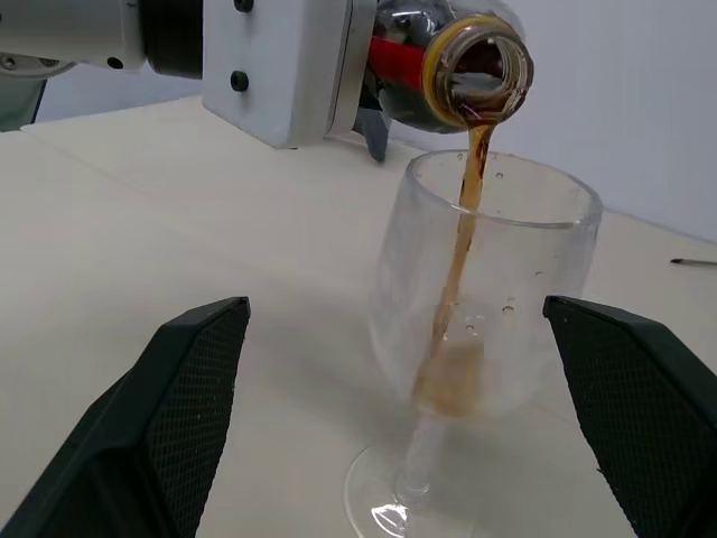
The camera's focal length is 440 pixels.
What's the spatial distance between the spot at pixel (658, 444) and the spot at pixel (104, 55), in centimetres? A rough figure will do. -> 18 cm
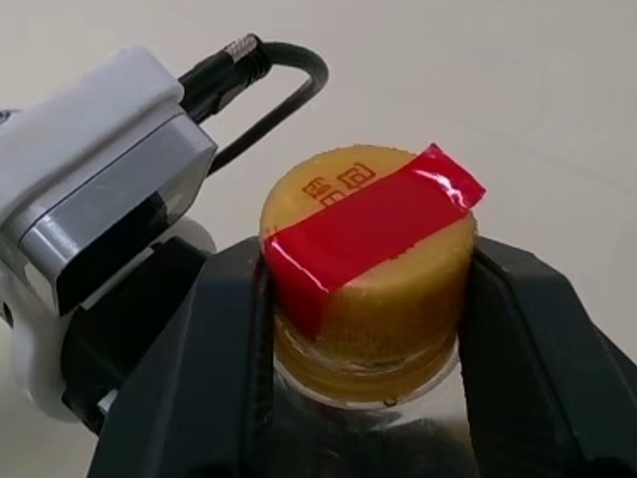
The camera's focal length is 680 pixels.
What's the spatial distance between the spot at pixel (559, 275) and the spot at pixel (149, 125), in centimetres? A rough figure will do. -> 8 cm
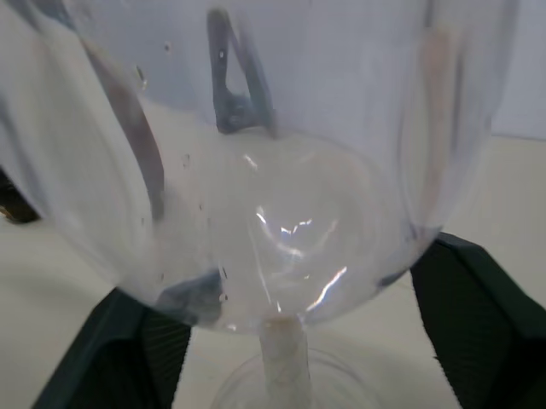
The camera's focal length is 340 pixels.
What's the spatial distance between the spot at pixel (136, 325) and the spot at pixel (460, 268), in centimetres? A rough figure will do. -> 7 cm
